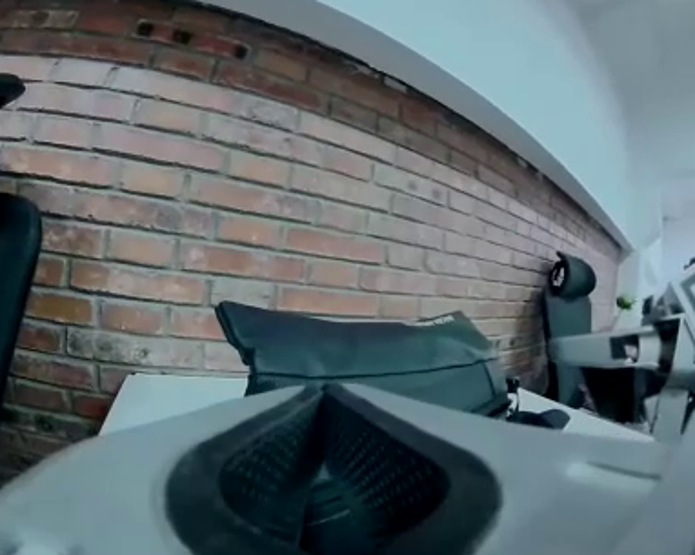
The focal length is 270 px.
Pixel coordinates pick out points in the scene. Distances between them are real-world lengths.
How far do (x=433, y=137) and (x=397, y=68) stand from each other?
8.35 inches

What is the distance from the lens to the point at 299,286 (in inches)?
20.49

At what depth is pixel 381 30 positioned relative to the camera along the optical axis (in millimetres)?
393

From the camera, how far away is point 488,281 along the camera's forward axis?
32.23 inches

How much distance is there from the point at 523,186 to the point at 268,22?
952 millimetres

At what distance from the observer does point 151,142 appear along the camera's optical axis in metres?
0.362

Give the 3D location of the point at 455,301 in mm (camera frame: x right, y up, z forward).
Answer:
(302, -68, 748)

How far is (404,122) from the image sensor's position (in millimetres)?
604

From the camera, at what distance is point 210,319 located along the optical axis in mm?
446

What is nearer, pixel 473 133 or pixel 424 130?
pixel 424 130

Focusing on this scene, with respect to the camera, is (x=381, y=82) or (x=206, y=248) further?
(x=381, y=82)

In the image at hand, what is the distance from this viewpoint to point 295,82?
46.7 centimetres

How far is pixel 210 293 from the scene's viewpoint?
44.2 cm

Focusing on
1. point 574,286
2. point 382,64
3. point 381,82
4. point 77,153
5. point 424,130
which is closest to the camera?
point 77,153

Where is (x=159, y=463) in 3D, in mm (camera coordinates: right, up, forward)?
(-47, -49, 54)

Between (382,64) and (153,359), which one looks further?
(382,64)

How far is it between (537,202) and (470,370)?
1010 mm

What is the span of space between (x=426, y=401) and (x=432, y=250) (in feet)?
1.705

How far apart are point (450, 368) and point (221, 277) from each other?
1.256 feet

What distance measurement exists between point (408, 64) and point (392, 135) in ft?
0.532

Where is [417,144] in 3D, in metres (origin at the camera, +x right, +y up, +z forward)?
(0.178, 0.327, 0.629)

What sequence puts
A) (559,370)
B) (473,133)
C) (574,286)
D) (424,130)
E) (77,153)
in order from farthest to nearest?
(574,286)
(559,370)
(473,133)
(424,130)
(77,153)

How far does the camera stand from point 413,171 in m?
0.631
